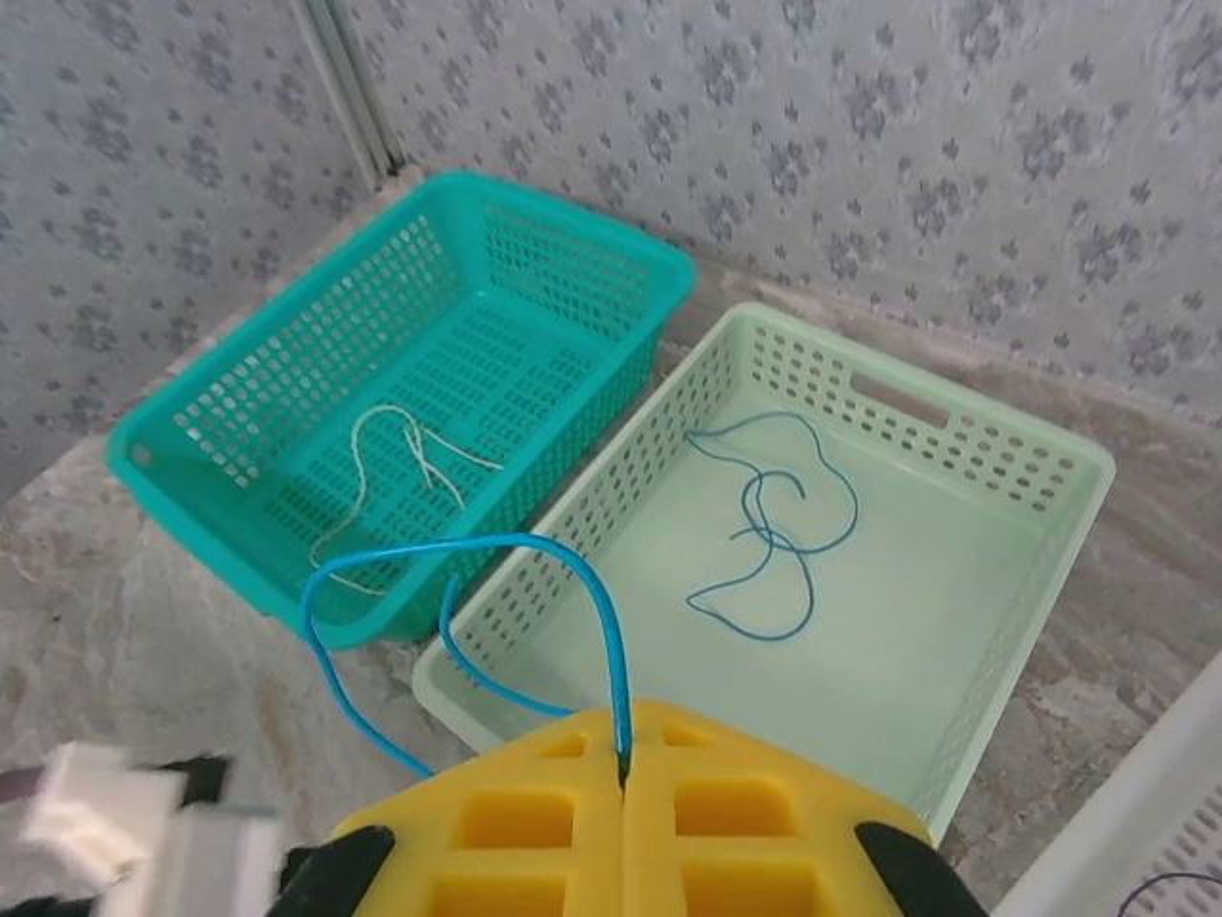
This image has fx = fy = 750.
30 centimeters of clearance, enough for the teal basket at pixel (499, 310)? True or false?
False
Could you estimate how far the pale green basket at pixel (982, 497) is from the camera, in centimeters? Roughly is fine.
Depth: 50 centimeters.
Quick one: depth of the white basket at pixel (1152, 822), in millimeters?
It's roughly 376 millimeters from the lens.
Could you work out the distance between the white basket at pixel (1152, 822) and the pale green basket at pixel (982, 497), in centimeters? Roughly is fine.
The distance is about 20 centimeters.
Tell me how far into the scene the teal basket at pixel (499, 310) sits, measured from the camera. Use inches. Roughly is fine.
Approximately 26 inches.
